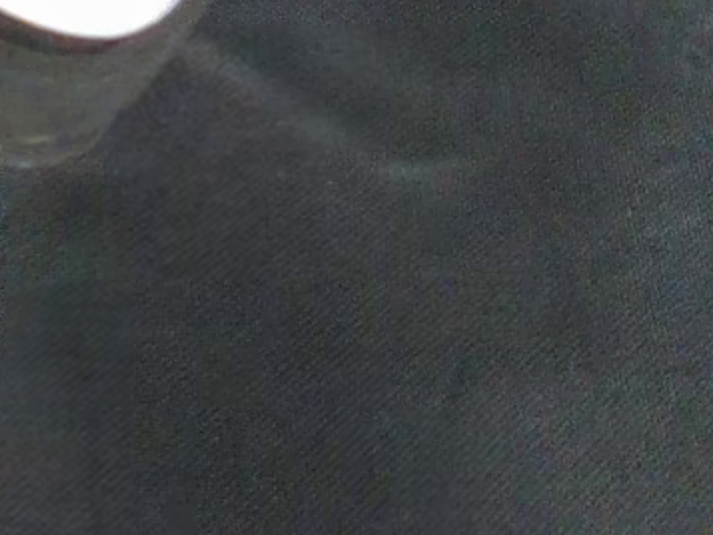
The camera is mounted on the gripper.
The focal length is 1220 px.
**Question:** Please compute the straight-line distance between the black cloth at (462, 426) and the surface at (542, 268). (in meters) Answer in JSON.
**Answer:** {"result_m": 0.024}

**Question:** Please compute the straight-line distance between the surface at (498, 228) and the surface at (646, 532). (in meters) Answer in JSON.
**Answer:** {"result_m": 0.041}

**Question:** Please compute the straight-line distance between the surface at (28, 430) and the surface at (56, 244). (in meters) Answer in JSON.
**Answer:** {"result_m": 0.023}

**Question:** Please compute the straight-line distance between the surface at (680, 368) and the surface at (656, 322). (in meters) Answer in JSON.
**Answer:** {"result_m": 0.006}

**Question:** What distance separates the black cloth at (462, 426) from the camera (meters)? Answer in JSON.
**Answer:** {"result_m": 0.149}

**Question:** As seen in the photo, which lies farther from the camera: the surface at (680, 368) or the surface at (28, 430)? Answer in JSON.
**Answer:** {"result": "surface at (680, 368)"}

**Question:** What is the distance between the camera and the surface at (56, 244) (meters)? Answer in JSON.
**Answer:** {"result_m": 0.144}

